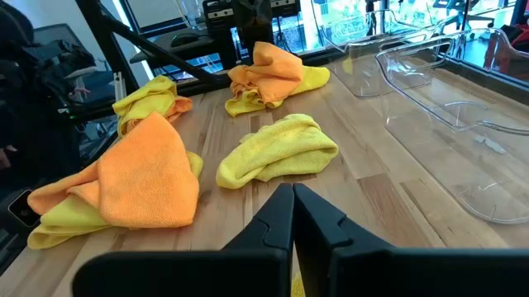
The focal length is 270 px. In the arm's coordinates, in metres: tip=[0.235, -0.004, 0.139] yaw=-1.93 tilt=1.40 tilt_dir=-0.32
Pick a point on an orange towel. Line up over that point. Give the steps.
Orange towel: pixel (138, 184)
Spot straight below the gripper: below the picture
Gap right in the picture ≈ -0.206 m
Gap up in the picture ≈ 0.188 m
Picture right, in the arm's axes = (cos(yaw), sin(yaw)) = (cos(-1.93), sin(-1.93)) = (-0.352, -0.936)
Picture up, in the arm's axes = (-sin(yaw), cos(yaw)) = (0.936, -0.352)
Move = gap right × picture right + gap up × picture up = -0.206 × (-0.352, -0.936) + 0.188 × (0.936, -0.352) = (0.248, 0.127) m
Target = tip + move = (0.235, -0.004) + (0.248, 0.127) = (0.483, 0.123) m
Length of the move = √(0.248² + 0.127²) = 0.279 m
Lined up to begin with (within 0.02 m)? 0.279 ≥ 0.02, so no
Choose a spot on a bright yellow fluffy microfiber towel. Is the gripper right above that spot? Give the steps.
Bright yellow fluffy microfiber towel: pixel (289, 148)
Spot straight below the gripper: below the picture
Gap right in the picture ≈ -0.007 m
Gap up in the picture ≈ 0.217 m
Picture right, in the arm's axes = (cos(yaw), sin(yaw)) = (cos(-1.93), sin(-1.93)) = (-0.352, -0.936)
Picture up, in the arm's axes = (-sin(yaw), cos(yaw)) = (0.936, -0.352)
Move = gap right × picture right + gap up × picture up = -0.007 × (-0.352, -0.936) + 0.217 × (0.936, -0.352) = (0.206, -0.070) m
Target = tip + move = (0.235, -0.004) + (0.206, -0.070) = (0.441, -0.074) m
Length of the move = √(0.206² + (-0.070)²) = 0.218 m
Lined up (within 0.02 m)? 0.218 ≥ 0.02, so no
